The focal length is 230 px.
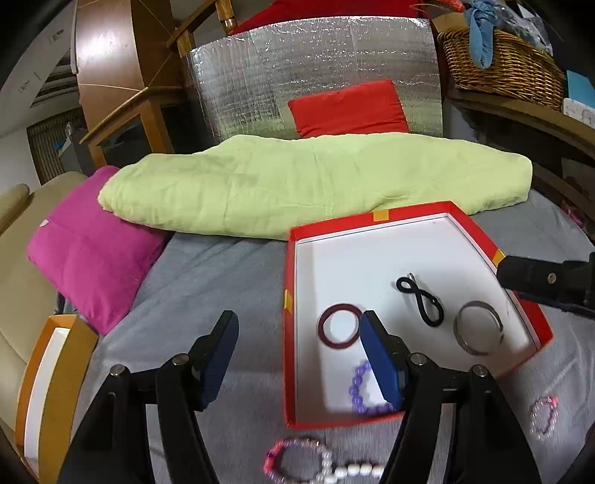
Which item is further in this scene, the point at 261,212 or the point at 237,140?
the point at 237,140

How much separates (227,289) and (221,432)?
187mm

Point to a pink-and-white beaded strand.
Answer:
(320, 465)

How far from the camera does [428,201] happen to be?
318 mm

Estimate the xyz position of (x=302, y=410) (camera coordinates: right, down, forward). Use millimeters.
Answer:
(5, 129, 158)

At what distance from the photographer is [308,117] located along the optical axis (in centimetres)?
71.3

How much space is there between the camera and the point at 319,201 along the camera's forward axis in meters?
0.324

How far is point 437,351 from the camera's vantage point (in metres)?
0.166

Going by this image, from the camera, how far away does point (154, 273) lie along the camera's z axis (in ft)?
1.172

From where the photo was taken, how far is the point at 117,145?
2.030 feet

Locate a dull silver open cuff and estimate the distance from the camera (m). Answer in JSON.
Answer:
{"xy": [480, 328], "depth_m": 0.165}

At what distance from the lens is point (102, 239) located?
312 mm

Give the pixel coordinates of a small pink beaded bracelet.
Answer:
(544, 415)

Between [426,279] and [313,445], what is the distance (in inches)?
8.17

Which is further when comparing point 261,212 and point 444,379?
point 261,212

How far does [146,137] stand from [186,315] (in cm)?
72.5

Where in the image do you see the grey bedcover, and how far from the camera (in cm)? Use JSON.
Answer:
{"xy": [208, 283], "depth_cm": 31.5}

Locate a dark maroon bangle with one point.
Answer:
(339, 326)

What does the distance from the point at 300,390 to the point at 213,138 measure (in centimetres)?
94.5

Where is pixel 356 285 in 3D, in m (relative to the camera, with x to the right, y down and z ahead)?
(0.067, 0.034, 0.253)

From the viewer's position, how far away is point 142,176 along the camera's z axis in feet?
1.053

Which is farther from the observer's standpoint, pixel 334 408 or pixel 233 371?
pixel 233 371
